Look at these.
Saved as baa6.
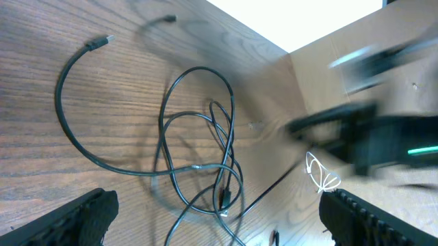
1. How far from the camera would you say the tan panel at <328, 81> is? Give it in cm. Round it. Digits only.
90
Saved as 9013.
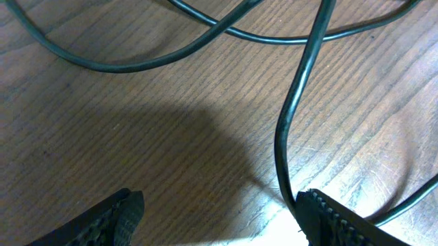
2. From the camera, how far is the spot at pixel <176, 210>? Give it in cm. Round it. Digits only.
12
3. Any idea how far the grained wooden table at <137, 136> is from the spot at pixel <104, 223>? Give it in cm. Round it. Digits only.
6
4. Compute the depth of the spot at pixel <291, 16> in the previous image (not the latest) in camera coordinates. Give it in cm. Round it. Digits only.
69
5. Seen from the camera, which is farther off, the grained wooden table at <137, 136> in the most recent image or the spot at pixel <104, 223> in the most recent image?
grained wooden table at <137, 136> in the most recent image
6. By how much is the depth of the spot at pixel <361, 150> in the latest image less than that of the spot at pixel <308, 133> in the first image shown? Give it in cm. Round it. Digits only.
14
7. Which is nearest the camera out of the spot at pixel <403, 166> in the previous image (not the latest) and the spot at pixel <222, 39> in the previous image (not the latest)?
spot at pixel <403, 166> in the previous image (not the latest)
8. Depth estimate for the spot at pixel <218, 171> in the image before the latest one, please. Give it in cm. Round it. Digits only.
38
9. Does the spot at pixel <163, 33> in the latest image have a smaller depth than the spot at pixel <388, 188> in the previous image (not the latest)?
yes
